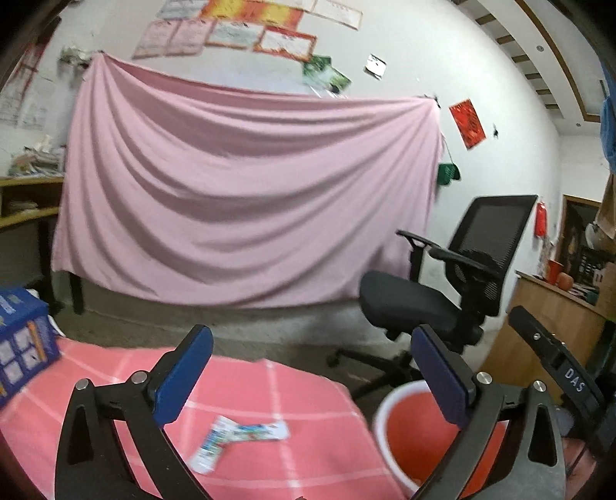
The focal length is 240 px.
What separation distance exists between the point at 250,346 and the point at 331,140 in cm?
105.2

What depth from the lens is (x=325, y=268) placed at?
1067 mm

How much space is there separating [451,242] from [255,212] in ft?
2.83

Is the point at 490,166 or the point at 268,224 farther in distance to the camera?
the point at 490,166

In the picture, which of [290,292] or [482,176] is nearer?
[290,292]

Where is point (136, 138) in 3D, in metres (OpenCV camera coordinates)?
(-0.707, -0.494, 0.677)

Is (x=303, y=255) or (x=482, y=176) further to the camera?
(x=482, y=176)

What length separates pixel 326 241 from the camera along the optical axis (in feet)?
3.37

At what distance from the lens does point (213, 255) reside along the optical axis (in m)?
0.90

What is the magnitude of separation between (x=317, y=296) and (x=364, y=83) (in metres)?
1.10

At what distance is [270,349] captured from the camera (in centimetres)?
113.0

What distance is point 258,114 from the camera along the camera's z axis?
2.672ft

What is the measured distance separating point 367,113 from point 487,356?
3.763 ft

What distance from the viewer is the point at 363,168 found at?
1008mm

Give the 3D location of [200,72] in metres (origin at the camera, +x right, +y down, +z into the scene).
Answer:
(-0.488, -0.840, 0.730)

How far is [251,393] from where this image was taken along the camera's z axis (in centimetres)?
25.9

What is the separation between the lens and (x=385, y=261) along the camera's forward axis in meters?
1.13

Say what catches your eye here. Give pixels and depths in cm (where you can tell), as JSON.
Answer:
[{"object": "pink-checked desk", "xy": [308, 400], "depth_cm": 27.0}, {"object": "bin", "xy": [416, 427]}]
